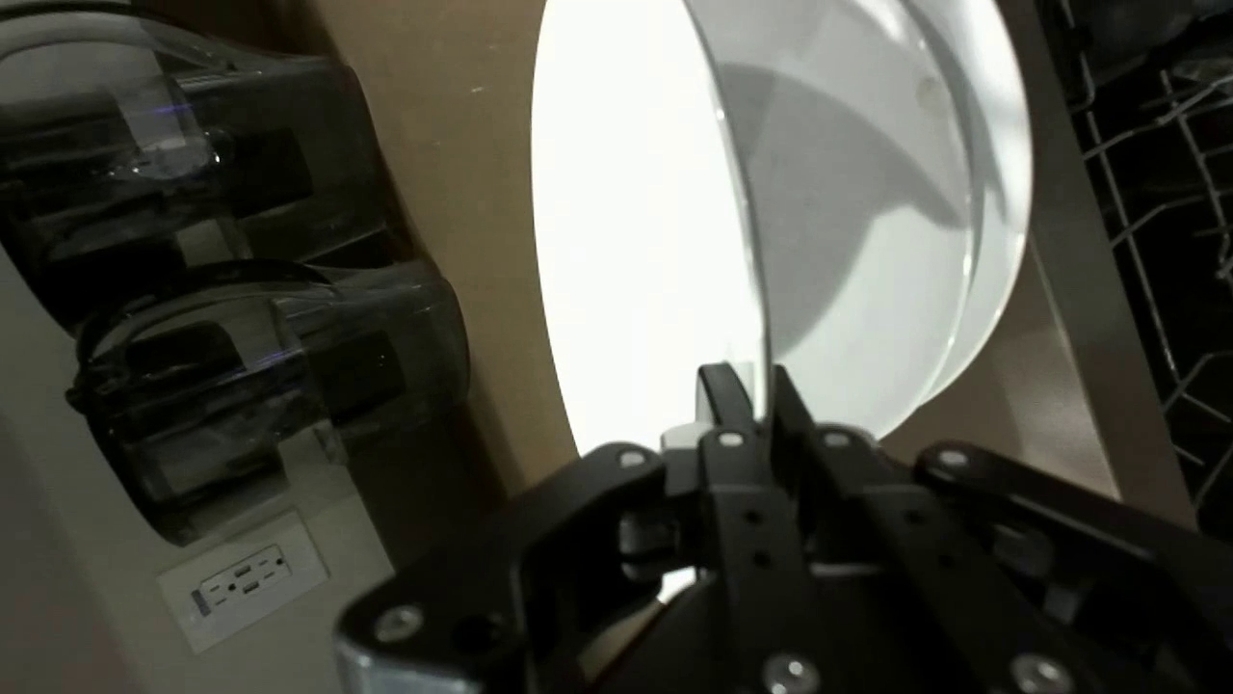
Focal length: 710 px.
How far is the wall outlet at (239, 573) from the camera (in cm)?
64.2
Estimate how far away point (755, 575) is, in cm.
8.6
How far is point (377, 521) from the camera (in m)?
0.685
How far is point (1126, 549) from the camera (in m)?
0.097
